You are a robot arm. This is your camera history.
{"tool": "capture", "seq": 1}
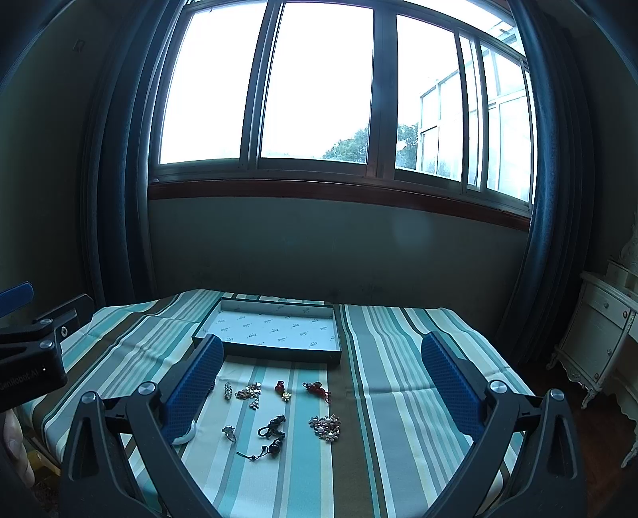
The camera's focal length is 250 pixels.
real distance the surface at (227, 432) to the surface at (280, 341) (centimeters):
27
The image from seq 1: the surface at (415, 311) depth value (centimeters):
77
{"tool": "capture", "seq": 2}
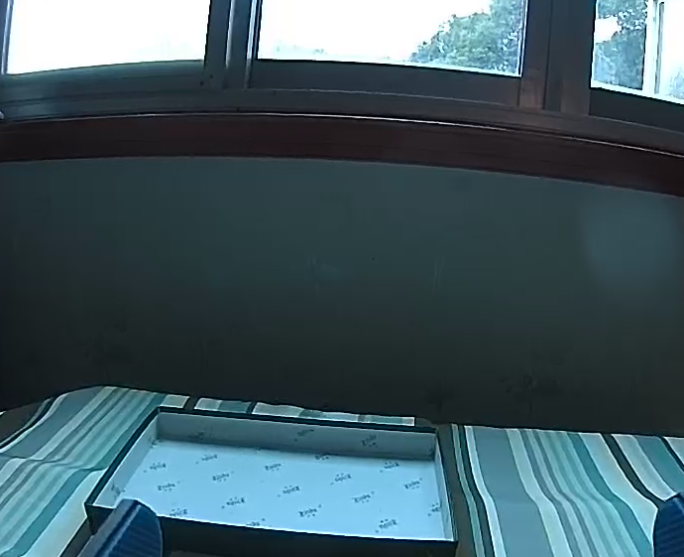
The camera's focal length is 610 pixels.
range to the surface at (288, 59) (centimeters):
104
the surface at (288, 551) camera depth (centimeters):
46
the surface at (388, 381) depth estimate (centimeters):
102
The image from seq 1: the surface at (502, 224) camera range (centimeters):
96
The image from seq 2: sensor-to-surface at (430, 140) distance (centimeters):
91
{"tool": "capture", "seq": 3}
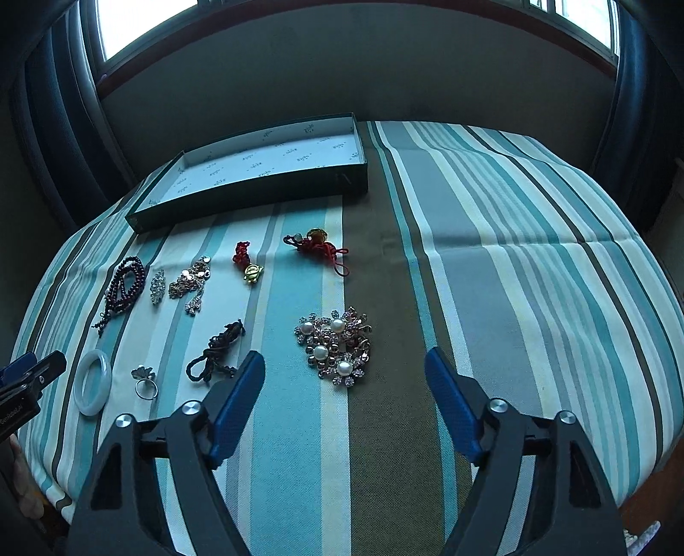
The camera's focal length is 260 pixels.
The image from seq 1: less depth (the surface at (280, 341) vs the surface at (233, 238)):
surface at (280, 341)
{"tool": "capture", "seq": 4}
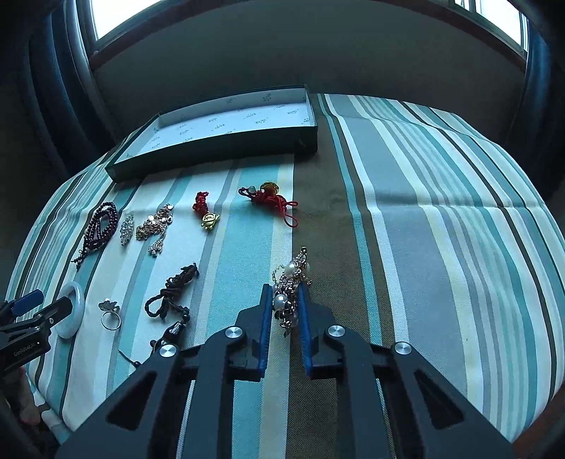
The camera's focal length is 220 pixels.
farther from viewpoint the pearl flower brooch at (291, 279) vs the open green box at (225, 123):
open green box
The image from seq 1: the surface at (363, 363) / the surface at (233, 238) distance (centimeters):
73
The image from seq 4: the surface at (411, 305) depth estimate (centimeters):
12
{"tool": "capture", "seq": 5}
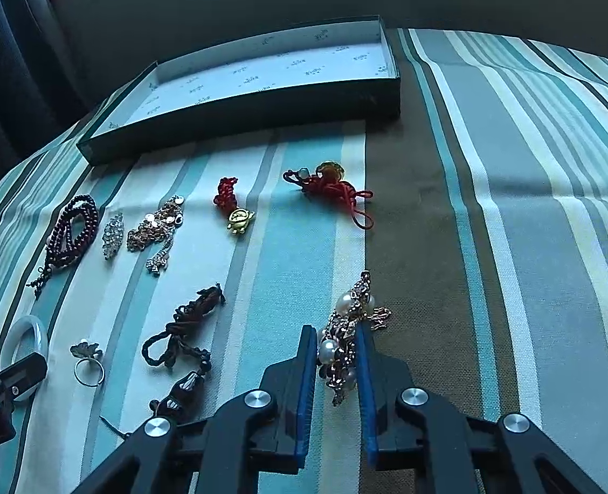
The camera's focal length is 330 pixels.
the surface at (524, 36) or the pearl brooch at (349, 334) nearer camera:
pearl brooch at (349, 334)
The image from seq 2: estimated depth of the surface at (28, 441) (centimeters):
66
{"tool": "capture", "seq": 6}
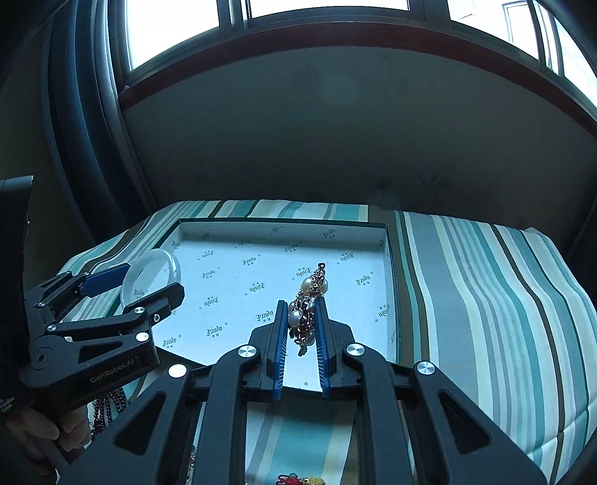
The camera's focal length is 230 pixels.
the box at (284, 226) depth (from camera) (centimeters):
31
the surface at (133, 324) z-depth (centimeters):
9
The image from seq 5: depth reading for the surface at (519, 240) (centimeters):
15
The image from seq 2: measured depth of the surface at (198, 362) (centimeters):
104
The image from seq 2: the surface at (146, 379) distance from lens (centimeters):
106
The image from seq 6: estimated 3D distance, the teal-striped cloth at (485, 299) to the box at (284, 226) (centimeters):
28
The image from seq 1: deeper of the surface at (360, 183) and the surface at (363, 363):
surface at (360, 183)
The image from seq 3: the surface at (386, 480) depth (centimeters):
11
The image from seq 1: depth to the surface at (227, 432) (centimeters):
28
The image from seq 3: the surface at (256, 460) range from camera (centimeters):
12
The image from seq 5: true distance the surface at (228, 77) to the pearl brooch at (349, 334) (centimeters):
35
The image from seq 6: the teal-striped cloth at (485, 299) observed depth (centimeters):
21
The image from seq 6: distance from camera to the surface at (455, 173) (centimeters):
51
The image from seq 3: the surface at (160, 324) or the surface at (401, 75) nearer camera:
surface at (160, 324)
